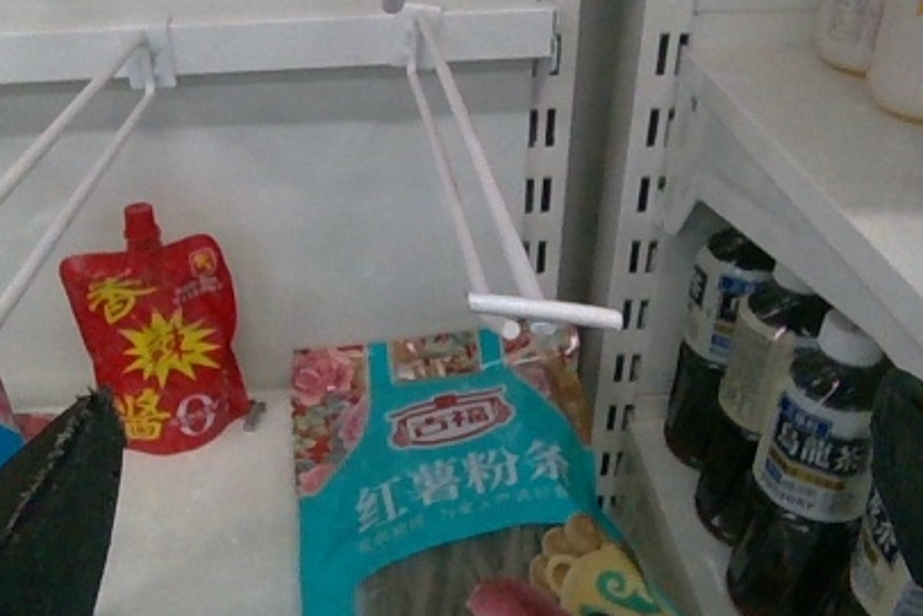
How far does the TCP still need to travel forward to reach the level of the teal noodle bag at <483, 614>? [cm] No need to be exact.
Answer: 20 cm
